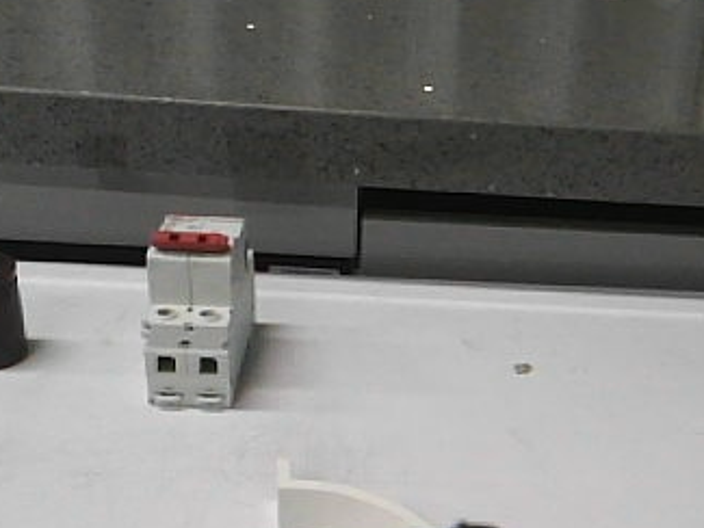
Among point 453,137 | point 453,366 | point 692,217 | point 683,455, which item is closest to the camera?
point 683,455

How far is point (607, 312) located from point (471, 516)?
194 mm

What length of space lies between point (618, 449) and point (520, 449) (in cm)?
4.3

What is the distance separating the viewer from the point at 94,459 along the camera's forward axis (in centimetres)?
43.8

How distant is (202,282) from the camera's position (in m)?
0.460

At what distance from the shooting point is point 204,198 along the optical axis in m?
0.578

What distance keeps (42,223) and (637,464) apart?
13.42 inches

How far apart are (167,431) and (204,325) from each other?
48 millimetres

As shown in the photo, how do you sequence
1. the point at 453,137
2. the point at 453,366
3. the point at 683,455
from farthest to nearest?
1. the point at 453,137
2. the point at 453,366
3. the point at 683,455

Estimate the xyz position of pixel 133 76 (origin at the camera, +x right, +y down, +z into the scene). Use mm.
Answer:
(-114, -98, 584)

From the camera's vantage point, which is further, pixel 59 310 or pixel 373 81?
pixel 373 81

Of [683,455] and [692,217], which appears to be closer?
[683,455]

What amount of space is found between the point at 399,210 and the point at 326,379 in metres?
0.126

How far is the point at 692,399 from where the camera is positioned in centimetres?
48.8

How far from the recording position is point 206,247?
0.458 meters

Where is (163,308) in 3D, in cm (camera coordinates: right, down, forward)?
(-8.0, 1.9, 46.3)

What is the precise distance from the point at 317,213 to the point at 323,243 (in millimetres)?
18

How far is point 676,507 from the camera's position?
41.4 cm

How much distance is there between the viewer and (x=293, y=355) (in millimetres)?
514

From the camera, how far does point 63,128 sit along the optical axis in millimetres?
557

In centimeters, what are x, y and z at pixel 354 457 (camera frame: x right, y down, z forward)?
(0.1, 8.1, 44.1)

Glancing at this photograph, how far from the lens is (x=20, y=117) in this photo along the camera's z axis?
55.6 centimetres

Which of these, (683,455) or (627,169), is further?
(627,169)
